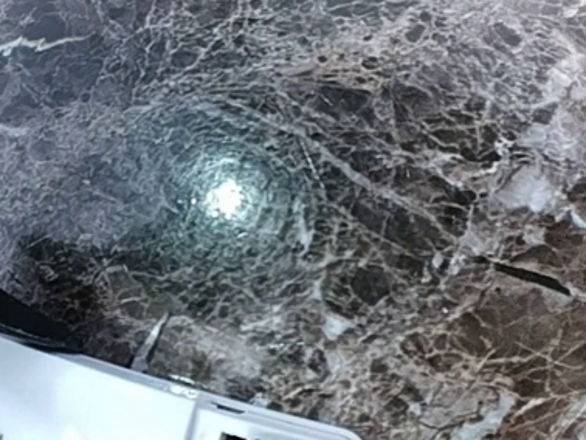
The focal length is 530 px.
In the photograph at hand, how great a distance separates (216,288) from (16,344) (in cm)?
5.0

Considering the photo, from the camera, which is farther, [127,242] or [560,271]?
[127,242]

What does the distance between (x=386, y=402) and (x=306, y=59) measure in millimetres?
84

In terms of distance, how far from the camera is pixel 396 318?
0.357 ft

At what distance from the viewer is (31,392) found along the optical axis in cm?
10.7

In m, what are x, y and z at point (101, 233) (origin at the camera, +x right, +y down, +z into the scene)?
(-0.050, 0.003, 0.134)

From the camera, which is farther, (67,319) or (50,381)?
(67,319)

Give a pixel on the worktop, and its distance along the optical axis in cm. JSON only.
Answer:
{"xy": [385, 126], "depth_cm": 12.1}

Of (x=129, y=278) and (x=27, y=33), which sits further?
(x=27, y=33)

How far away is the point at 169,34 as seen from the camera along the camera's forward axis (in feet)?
0.477

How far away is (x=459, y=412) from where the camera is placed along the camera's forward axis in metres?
0.100

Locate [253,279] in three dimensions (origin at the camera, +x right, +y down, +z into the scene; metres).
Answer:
(-0.009, 0.013, 0.119)

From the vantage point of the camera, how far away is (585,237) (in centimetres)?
10.2

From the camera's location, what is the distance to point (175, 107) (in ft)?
0.452

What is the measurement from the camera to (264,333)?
115 mm

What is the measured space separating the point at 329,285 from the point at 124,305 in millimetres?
52

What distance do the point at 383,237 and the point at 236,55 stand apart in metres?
0.063

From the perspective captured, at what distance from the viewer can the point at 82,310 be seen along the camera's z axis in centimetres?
13.0
